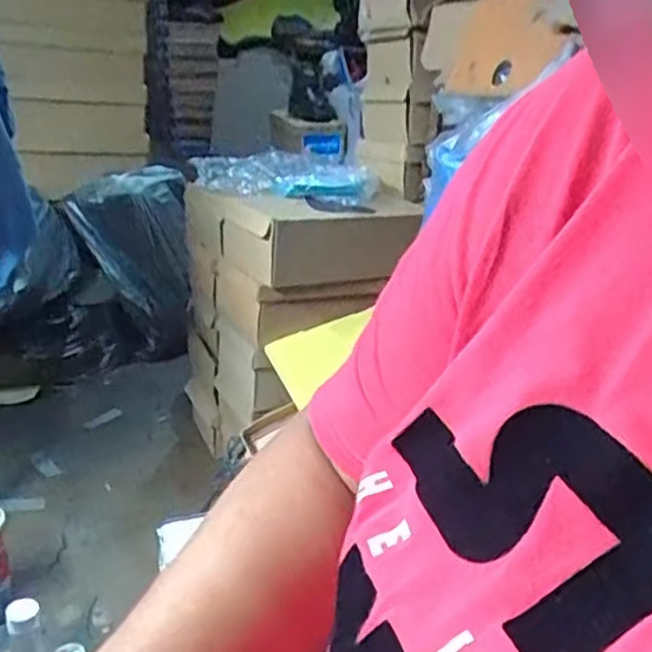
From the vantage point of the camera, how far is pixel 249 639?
0.297 meters

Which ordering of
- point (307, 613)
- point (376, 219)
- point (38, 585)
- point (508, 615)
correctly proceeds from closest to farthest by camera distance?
1. point (508, 615)
2. point (307, 613)
3. point (38, 585)
4. point (376, 219)

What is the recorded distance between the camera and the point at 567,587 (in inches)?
6.44

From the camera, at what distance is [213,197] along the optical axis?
46.01 inches

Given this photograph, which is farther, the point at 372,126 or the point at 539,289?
the point at 372,126

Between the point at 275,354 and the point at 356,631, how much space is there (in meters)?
0.883

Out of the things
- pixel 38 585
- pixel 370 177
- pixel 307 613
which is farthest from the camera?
pixel 370 177

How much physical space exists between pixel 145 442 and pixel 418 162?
0.752m

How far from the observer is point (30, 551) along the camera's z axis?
1.046 meters

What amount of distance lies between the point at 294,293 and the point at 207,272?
9.52 inches

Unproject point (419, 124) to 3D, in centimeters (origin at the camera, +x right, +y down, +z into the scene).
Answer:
(16.5, -35.4, 124.7)

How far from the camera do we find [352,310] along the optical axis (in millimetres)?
1118

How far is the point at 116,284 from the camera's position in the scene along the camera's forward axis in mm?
1657

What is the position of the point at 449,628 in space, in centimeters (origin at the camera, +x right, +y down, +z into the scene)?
(3.0, 7.4, 17.1)

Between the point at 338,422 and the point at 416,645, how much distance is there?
0.169 m

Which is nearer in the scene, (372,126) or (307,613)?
(307,613)

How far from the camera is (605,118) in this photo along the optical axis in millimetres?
214

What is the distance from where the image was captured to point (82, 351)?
1593 mm

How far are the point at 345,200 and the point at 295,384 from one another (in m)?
0.313

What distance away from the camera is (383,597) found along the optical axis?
189 mm

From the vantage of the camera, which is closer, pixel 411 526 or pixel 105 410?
pixel 411 526

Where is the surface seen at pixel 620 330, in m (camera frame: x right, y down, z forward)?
(0.078, 0.001, 0.188)

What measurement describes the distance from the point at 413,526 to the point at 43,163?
1.692 m
